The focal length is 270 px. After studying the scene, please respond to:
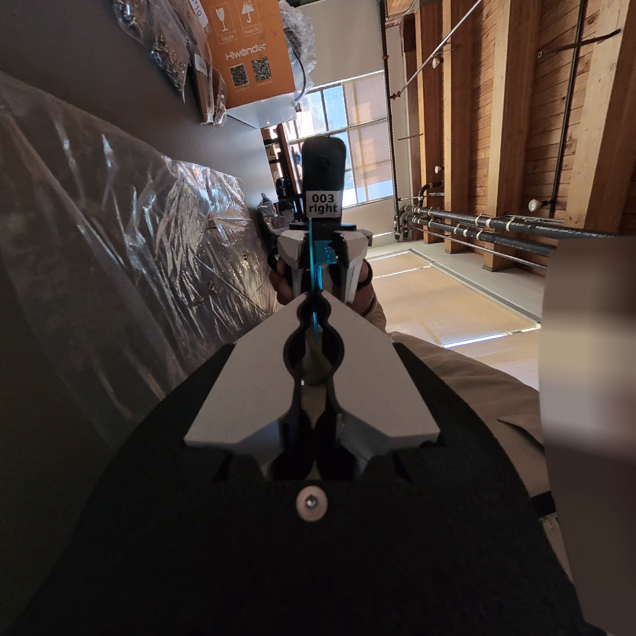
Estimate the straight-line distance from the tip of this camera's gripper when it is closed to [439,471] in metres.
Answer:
0.11

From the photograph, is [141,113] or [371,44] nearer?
[141,113]

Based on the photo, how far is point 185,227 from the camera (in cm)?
16.2

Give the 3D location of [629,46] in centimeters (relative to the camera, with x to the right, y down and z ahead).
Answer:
(214.5, -187.2, 183.8)

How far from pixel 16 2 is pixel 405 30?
6908mm

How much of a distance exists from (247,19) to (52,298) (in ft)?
1.09

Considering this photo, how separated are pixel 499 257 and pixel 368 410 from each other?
4.40 meters

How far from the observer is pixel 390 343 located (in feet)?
0.31

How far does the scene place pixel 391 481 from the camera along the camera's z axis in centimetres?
5.7

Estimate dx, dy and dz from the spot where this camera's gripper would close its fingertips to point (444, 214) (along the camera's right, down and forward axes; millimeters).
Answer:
(1992, -1617, 4054)

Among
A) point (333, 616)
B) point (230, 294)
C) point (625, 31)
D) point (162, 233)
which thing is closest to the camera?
point (333, 616)

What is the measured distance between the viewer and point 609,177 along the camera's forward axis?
2166 mm

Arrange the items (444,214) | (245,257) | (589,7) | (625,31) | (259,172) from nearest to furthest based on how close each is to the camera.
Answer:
(245,257) < (259,172) < (625,31) < (589,7) < (444,214)

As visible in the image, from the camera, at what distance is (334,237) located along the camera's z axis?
0.772ft

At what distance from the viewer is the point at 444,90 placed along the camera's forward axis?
13.045 ft

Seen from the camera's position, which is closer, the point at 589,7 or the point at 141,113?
the point at 141,113

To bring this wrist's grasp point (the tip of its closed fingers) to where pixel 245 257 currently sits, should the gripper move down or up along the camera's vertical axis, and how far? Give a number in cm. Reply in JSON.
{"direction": "up", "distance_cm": 4.9}

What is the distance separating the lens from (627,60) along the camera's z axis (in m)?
1.87

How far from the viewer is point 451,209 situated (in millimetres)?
4471

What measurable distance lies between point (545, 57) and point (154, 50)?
13.953 ft

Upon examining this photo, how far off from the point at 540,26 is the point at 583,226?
215.3 centimetres

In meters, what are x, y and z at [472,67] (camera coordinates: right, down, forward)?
(2.148, -3.471, 3.701)

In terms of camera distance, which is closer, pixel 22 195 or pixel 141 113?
pixel 22 195

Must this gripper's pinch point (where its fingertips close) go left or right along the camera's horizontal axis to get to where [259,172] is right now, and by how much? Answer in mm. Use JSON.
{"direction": "left", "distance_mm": 105}

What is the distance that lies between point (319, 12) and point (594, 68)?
481.5cm

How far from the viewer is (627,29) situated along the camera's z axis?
180.5 cm

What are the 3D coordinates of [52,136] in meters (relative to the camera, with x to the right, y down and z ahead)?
(-0.068, -0.046, 0.068)
